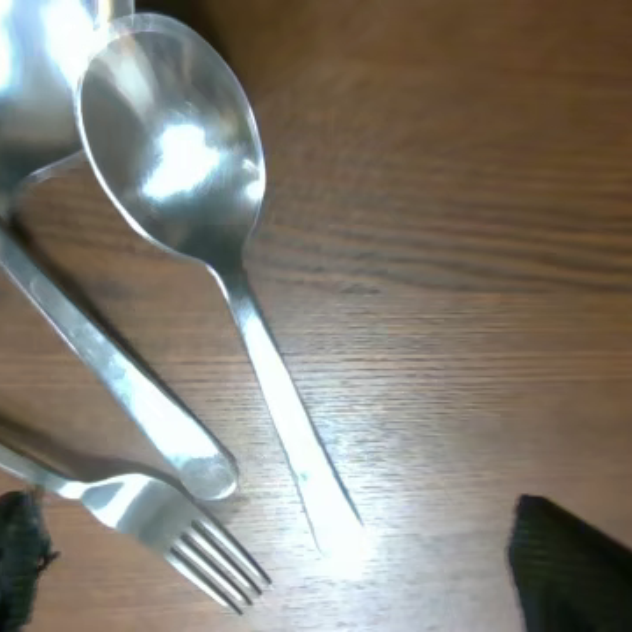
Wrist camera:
Measured from the fingertips, the metal spoon at (167, 123) is 104 millimeters away.
Measured from the fingertips, the thin metal utensil at (132, 501) is 112 millimeters away.
